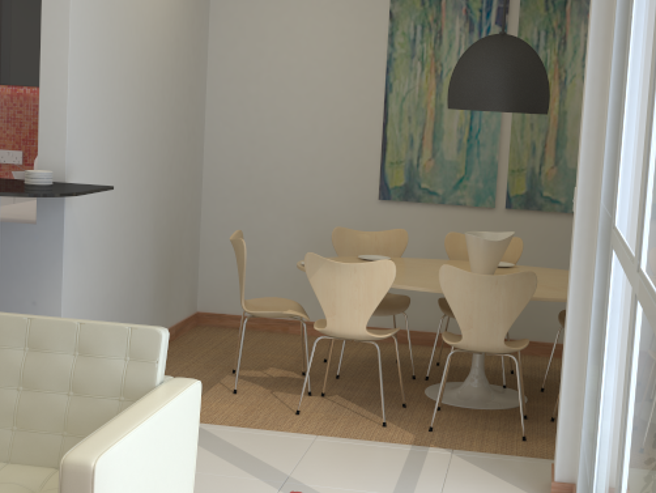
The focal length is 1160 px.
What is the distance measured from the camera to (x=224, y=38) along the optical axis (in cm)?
836

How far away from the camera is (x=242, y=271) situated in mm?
6726

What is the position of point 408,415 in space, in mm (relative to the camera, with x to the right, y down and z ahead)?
(450, 942, 6475)

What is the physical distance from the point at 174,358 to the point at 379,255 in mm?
1489

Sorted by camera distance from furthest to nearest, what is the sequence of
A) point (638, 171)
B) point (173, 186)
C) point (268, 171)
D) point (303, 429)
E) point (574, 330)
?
point (268, 171)
point (173, 186)
point (303, 429)
point (574, 330)
point (638, 171)

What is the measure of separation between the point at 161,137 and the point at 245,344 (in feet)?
5.15

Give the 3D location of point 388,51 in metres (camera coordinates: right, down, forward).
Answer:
(0.43, -1.37, 8.14)

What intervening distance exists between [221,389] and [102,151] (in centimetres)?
155

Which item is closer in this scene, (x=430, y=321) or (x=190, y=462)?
(x=190, y=462)

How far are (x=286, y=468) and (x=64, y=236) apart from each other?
1.77 metres

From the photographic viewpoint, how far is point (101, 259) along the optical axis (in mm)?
6659

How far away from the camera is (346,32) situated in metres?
8.19

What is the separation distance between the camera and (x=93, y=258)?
6.54m

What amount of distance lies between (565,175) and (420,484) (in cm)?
338

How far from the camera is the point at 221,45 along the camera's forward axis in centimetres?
838

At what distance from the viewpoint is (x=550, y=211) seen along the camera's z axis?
8.06 meters

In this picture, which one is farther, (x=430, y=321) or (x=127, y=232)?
(x=430, y=321)

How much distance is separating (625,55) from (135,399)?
2.42 metres

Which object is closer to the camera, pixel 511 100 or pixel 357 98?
pixel 511 100

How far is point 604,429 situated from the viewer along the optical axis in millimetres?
4513

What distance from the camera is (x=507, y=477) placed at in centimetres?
545

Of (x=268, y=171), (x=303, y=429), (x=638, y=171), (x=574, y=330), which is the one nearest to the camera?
(x=638, y=171)

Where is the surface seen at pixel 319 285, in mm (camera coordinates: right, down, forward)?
(-45, 211, 6254)
